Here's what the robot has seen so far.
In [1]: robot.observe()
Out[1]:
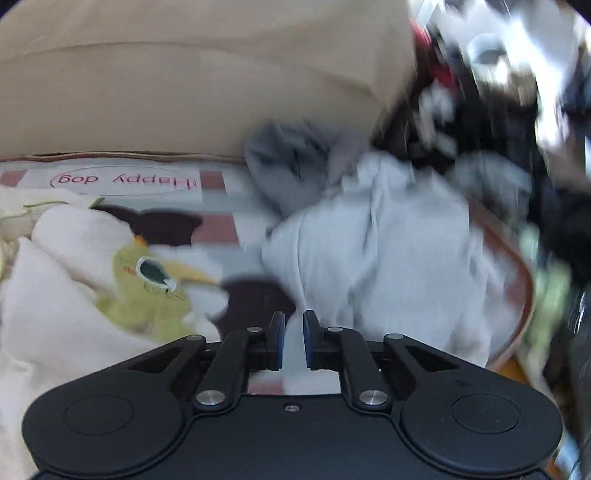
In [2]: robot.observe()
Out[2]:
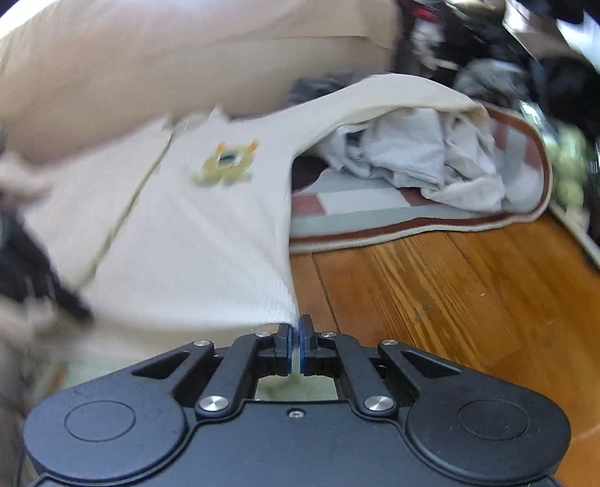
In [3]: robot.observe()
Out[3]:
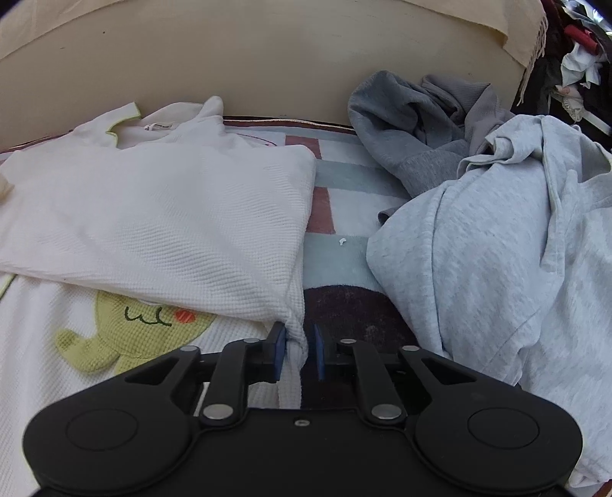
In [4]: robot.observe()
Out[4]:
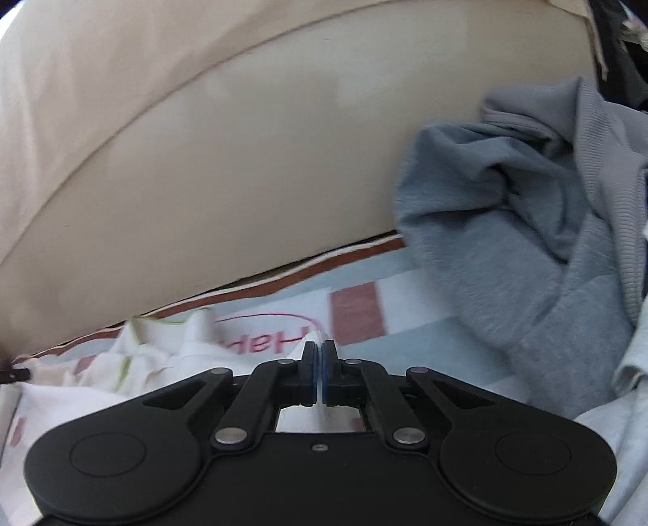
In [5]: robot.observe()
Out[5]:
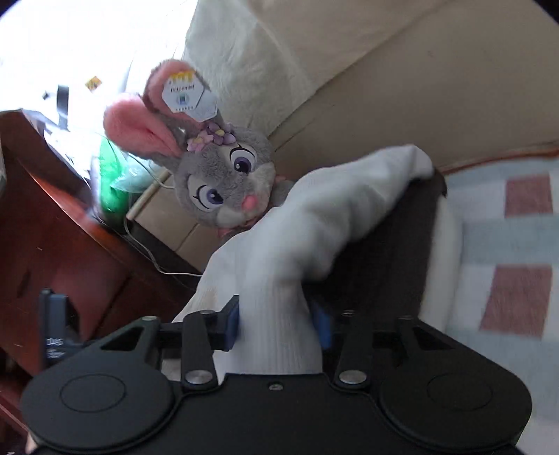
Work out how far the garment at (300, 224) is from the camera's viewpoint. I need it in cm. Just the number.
13
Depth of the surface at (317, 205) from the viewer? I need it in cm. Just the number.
14
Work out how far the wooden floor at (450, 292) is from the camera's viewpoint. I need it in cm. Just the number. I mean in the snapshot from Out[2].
29
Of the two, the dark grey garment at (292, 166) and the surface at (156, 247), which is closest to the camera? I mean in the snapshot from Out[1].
surface at (156, 247)
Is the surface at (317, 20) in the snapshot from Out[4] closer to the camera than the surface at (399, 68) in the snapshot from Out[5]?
yep
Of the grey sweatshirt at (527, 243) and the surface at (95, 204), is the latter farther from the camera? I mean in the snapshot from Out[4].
yep
